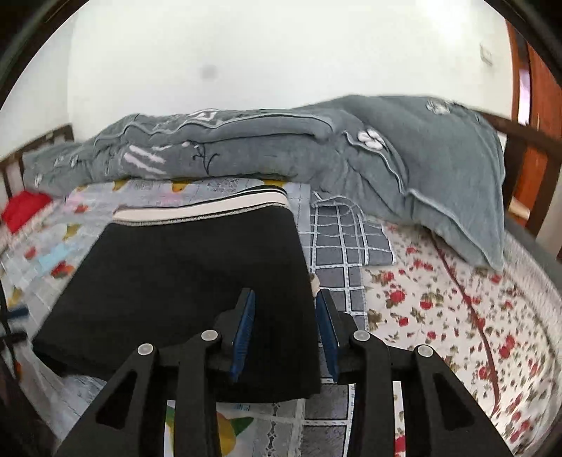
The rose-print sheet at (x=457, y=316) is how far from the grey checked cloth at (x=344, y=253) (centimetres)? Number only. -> 18.4
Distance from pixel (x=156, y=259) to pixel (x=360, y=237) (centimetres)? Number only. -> 28.7
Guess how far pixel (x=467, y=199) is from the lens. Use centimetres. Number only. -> 27.4
